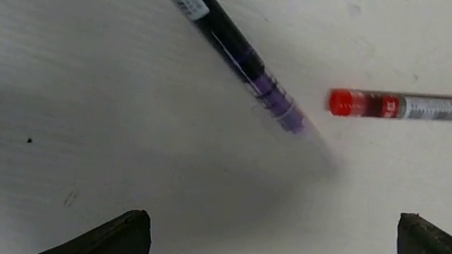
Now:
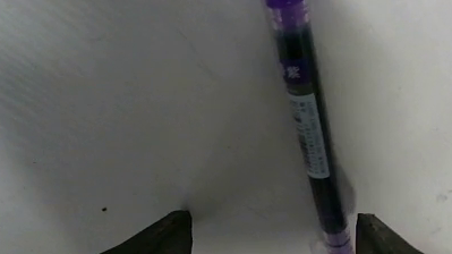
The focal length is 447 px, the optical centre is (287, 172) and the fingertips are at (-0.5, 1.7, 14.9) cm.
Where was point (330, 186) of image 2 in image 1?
[216, 21]
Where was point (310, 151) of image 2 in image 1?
out of view
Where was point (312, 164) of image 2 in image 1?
[185, 4]
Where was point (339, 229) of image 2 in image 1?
[257, 72]
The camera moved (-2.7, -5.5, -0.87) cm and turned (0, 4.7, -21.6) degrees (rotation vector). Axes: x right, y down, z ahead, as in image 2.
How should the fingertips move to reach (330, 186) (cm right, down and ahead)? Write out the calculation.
In image 1: (216, 21)
Lens distortion: small
Without the rotation = (216, 21) rotated by (0, -4.7, 21.6) degrees = (240, -3)
Parallax in y = -3 - 186 = -189 px
Pixels from centre = -3 - 172 = -175 px
Depth = (focal length * move down - pixels from centre * move ahead) / parallax = (447 * (-5.5) - (-175) * (-0.87)) / (-189) = (-2458.5 - 152.25) / (-189) = -2610.75 / (-189) = 13.8 cm
Right of the camera = (x - centre x) * depth / focal length = (330 - 287) * 13.8 / 447 = 1.3 cm
Down from the camera = (y - centre y) * depth / focal length = (186 - 172) * 13.8 / 447 = 0.4 cm
From the fingertips = (right, down, depth) - fingertips = (1.3, 0.4, 13.8) - (-0.5, 1.7, 14.9) = (1.8, -1.3, -1.1) cm
Would the fingertips close on that exact spot? maybe
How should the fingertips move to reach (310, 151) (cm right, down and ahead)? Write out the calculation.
In image 1: out of view, so can't triangulate
Estimated depth ≈ 13.1 cm
Right of the camera = (x - centre x) * depth / focal length = (310 - 287) * 13.1 / 447 = 0.7 cm
Down from the camera = (y - centre y) * depth / focal length = (151 - 172) * 13.1 / 447 = -0.6 cm
From the fingertips = (right, down, depth) - fingertips = (0.7, -0.6, 13.1) - (-0.5, 1.7, 14.9) = (1.2, -2.3, -1.8) cm
Would the fingertips close on that exact spot? no
